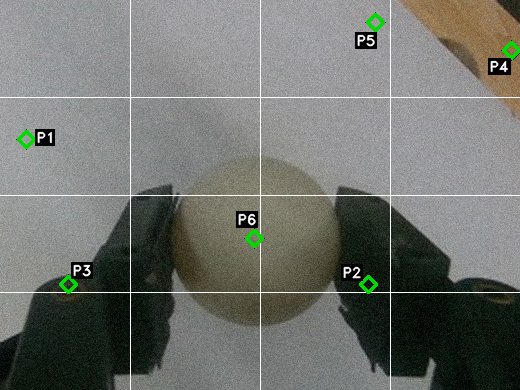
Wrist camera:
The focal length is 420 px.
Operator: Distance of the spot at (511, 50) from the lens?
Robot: 35.8 centimetres.
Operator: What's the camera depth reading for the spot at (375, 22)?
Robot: 29.4 centimetres.
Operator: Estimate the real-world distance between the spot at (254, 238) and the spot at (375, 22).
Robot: 25.6 centimetres.
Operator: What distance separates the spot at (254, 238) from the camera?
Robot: 8.6 centimetres.
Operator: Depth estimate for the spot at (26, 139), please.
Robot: 20.1 centimetres.
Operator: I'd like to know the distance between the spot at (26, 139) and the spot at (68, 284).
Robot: 16.4 centimetres.
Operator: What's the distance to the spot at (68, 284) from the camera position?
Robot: 6.8 centimetres.
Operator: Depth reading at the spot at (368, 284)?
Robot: 8.4 centimetres.
